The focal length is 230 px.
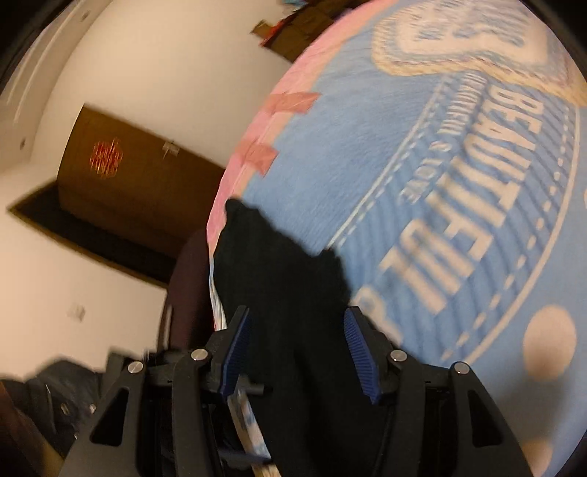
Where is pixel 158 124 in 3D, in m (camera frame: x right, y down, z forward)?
(-1.198, -1.108, 1.454)

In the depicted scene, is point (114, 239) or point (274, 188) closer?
point (274, 188)

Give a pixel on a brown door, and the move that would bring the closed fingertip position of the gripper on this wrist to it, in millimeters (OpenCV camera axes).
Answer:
(121,183), offset (-1558, -649, 1360)

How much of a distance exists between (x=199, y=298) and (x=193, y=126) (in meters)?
1.844

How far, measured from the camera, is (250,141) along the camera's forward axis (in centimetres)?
41.5

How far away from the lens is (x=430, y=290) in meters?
0.093

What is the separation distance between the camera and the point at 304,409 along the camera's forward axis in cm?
11.9

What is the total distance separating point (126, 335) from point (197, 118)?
1778 mm

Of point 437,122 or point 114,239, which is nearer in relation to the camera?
point 437,122

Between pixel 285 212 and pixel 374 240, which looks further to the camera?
pixel 285 212

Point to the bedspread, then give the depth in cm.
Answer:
(440, 154), 10.8 cm

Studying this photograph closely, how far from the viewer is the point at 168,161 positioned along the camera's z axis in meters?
1.577

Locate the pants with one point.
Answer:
[286, 279]

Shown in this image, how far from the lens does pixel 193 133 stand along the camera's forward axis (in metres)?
1.634

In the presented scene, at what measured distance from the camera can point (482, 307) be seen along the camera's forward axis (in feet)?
0.231

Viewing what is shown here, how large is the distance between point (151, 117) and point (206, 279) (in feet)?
6.232

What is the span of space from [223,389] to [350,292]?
0.095m

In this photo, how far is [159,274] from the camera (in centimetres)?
195.0

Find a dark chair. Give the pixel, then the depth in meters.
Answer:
(183, 293), 0.464 meters

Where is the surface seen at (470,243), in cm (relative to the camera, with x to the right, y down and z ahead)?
(8.3, -0.4, 8.3)

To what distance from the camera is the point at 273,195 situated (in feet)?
0.900
